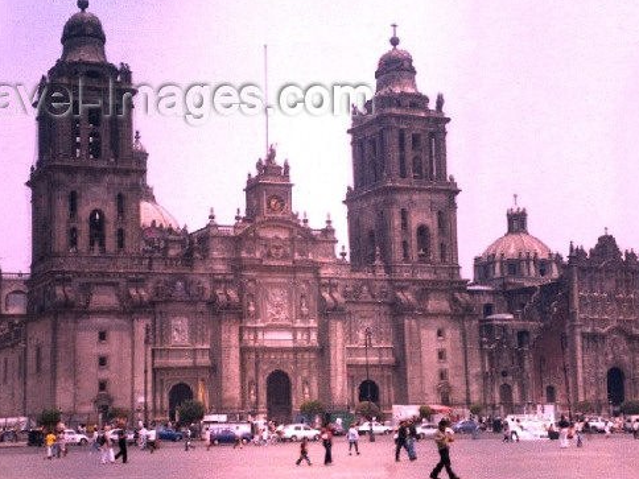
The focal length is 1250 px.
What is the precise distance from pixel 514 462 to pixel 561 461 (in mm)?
1639

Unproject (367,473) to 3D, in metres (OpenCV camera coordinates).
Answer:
(1.27, 6.16, 32.84)

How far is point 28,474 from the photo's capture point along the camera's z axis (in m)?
35.3

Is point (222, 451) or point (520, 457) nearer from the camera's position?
point (520, 457)

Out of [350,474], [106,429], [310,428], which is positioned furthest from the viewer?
[310,428]

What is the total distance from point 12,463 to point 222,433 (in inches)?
937

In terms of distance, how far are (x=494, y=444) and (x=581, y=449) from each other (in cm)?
911

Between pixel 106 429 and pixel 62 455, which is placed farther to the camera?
pixel 62 455

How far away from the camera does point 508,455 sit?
42728 mm

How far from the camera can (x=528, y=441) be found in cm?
6317

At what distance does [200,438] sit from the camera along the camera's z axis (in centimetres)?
7626

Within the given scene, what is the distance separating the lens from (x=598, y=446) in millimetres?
52178

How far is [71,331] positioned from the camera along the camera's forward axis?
79754 mm

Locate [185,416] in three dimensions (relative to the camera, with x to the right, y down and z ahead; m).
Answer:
(-8.42, 11.11, 78.34)

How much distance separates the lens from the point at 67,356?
261ft

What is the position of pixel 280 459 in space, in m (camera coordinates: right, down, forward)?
(-1.36, 7.68, 43.38)

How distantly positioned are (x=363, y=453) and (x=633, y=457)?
464 inches

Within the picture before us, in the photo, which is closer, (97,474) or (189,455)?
(97,474)

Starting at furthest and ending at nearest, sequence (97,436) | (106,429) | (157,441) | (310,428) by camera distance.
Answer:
(310,428) → (157,441) → (97,436) → (106,429)

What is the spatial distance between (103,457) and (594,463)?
16.4 m

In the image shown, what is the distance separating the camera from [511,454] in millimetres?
43943

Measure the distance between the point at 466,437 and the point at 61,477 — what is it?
40637 mm

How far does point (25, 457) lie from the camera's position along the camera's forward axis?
50570mm
